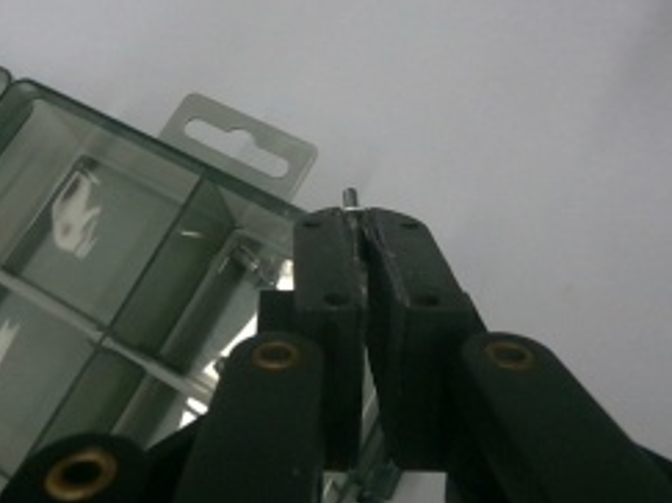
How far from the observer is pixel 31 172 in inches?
7.57

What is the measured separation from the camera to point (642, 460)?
55 millimetres

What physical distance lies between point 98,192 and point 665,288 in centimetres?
17.3

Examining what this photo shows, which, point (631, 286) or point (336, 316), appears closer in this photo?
point (336, 316)

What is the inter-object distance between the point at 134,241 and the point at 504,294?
0.113m

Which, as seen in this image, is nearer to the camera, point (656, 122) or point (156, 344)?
point (156, 344)

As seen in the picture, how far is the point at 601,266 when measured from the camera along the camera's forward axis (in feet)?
0.579

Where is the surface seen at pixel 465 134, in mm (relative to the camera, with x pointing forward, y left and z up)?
(191, -41, 37)

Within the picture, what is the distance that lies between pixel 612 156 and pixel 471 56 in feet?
0.180

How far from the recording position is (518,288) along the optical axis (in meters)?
0.176

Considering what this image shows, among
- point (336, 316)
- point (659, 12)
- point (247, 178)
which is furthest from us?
point (659, 12)

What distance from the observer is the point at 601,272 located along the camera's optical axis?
0.577 feet

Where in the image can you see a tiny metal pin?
(349, 200)

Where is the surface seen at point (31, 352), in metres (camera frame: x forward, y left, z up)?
(0.176, 0.091, -0.030)

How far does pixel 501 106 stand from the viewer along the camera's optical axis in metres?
0.193

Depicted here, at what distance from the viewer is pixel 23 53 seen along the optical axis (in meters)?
0.210

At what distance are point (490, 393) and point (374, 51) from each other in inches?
6.35

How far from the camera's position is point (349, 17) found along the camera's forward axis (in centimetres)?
20.7
